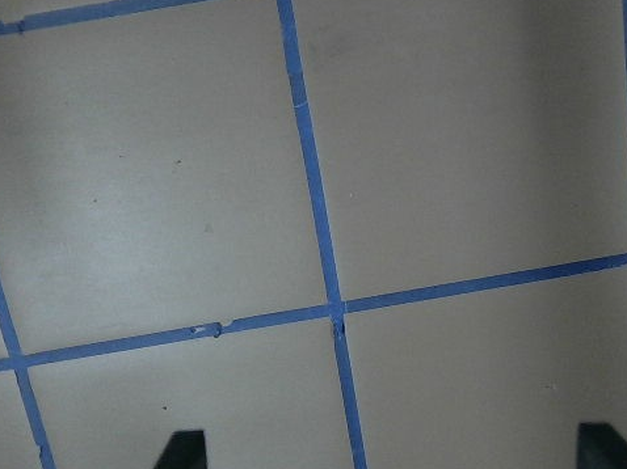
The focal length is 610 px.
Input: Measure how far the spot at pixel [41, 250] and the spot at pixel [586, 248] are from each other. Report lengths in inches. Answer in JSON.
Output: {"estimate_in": 16.1}
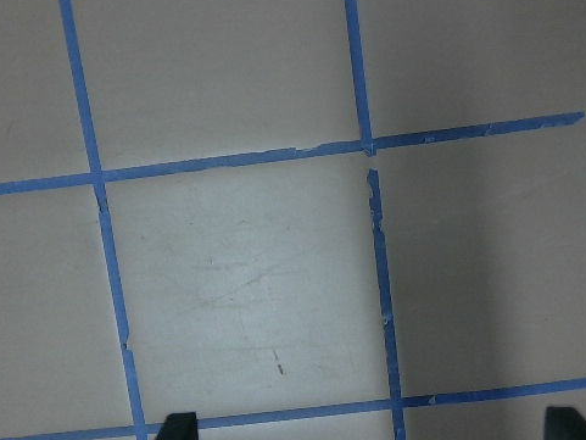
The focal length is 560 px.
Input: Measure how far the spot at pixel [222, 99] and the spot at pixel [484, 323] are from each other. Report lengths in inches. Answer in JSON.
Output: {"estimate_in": 12.1}
